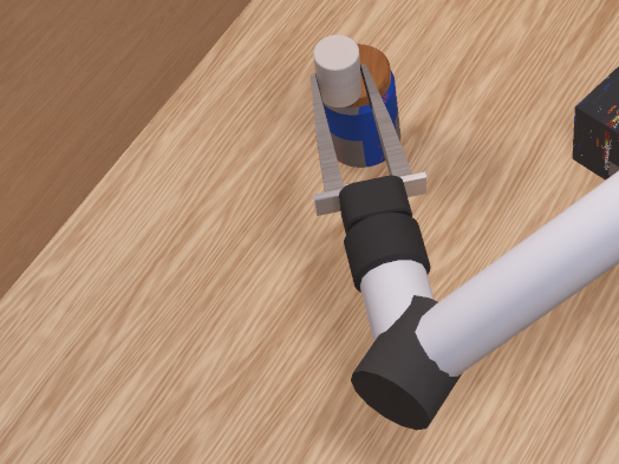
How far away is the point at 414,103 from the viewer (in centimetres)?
129.8

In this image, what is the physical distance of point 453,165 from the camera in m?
1.250

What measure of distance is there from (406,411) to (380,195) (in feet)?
0.539

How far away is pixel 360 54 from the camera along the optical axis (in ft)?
3.958

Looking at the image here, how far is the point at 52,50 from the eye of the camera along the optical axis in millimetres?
2257

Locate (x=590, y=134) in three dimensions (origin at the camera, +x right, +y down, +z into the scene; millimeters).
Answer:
(241, -84, 1189)

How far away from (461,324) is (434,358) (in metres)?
0.032

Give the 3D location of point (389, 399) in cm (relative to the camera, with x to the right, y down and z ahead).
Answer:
(5.5, 11.6, 96.1)

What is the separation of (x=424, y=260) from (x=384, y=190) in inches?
2.42

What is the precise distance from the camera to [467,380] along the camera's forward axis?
3.683 feet

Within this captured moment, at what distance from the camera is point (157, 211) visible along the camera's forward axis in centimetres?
126.1

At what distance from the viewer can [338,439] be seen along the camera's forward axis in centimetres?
110.7

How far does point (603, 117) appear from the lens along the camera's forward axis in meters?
1.167

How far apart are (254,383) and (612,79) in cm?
40.1
